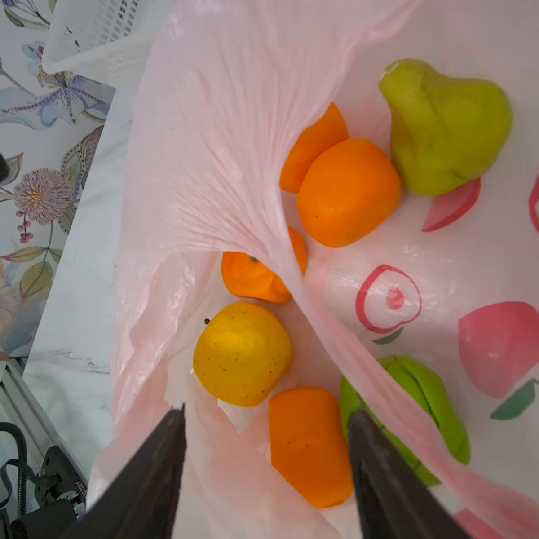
<question>If the camera were level and pointing due south, would the red-outlined fruit motif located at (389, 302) be toward the west or east?</question>
<answer>West.</answer>
<question>To make space for a caption beside the yellow fruit located at (242, 356), away from the green fruit located at (452, 117), should the image be padded on the left or right edge?</question>
<answer>Left.</answer>
<question>If the red-outlined fruit motif were pushed farther away from the gripper in the camera view, which side of the gripper would it end up on, right or left?</question>
<answer>Right.</answer>
<question>Would 'it's to the right of the green fruit located at (452, 117)' be a correct hint for locating the yellow fruit located at (242, 356) in this photo?</question>
<answer>No.</answer>
<question>If the photo is revealed on screen with a downward wipe, which of the red-outlined fruit motif or the green fruit located at (452, 117) shows up first?</question>
<answer>The green fruit.</answer>
